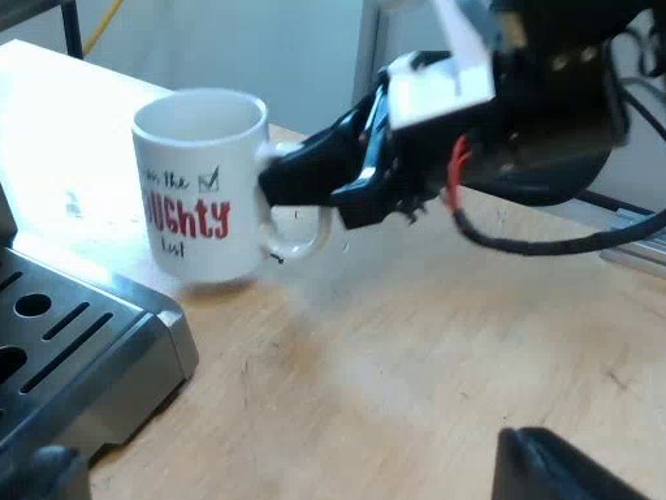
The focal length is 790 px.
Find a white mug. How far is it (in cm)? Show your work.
Location: (186, 215)
Endpoints: (196, 90), (253, 270)
Size in the image = √((253 - 196)² + (270 - 90)²) = 189 px
Real size ≈ 11.7 cm
Distance from the camera = focal length · real size / size in the image = 790 · 11.7 / 189 = 48.9 cm
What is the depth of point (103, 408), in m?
0.388
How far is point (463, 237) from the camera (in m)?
0.580
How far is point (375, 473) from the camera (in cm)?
41.9
